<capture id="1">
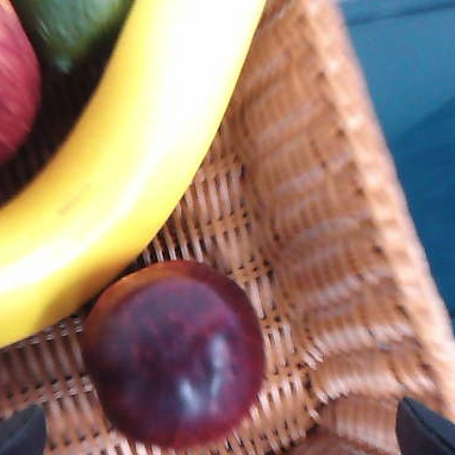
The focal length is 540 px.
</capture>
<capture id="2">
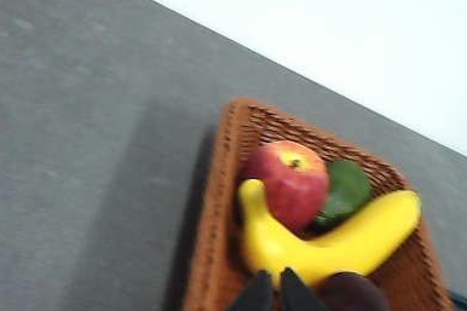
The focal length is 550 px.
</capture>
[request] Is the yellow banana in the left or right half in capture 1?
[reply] left
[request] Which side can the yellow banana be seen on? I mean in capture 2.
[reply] right
